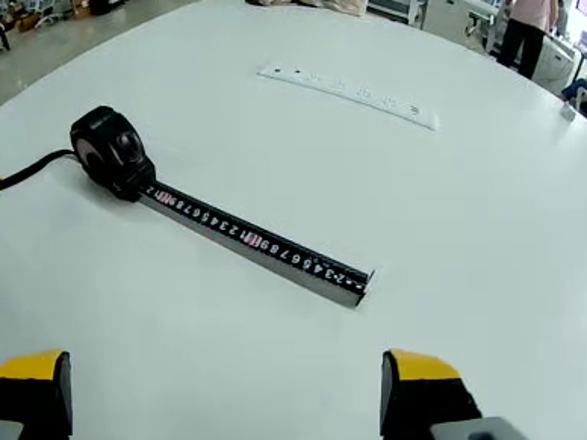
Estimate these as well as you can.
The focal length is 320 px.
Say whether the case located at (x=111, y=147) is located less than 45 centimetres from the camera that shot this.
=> yep
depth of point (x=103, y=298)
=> about 22.5 centimetres
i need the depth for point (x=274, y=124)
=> about 39.1 centimetres
